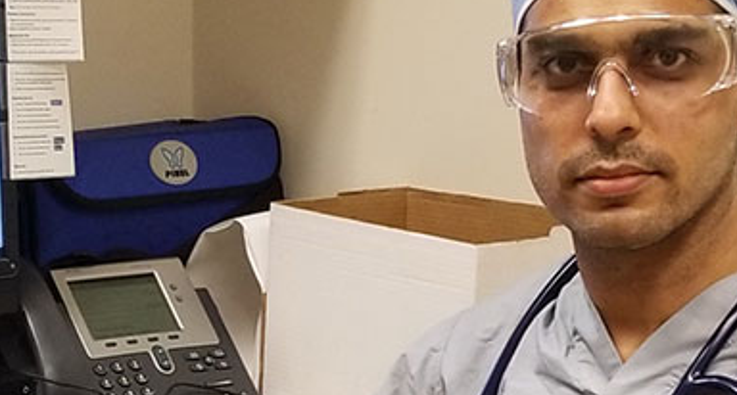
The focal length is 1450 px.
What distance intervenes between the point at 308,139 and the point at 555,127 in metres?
0.98

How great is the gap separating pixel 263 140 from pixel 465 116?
35 cm

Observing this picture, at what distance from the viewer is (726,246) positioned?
1171mm

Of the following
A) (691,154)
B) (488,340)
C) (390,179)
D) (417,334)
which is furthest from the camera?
(390,179)

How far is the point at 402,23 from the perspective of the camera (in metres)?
1.95

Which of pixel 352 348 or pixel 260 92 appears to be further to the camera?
pixel 260 92

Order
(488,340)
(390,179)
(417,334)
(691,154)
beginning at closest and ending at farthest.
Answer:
(691,154)
(488,340)
(417,334)
(390,179)

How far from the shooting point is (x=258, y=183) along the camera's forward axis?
2066mm

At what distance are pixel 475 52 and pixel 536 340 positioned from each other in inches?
25.6

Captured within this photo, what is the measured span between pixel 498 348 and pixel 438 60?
668 millimetres

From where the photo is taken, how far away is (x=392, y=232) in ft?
5.29

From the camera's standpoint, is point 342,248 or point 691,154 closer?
point 691,154

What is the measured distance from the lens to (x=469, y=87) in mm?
1866

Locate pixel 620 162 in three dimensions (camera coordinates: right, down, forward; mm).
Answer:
(195, -27, 1114)

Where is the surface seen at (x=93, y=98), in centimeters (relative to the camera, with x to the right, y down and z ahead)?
(-40, -14, 214)

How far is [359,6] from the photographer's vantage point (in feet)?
6.62

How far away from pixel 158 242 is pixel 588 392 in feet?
2.93

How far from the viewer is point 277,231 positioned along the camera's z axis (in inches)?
69.0

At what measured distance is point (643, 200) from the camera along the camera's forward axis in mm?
1116

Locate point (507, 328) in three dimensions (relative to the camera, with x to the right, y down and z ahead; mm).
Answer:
(128, 121, 1324)

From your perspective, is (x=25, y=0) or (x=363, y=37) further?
(x=363, y=37)

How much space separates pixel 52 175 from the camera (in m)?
1.72

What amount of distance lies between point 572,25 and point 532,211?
0.62m
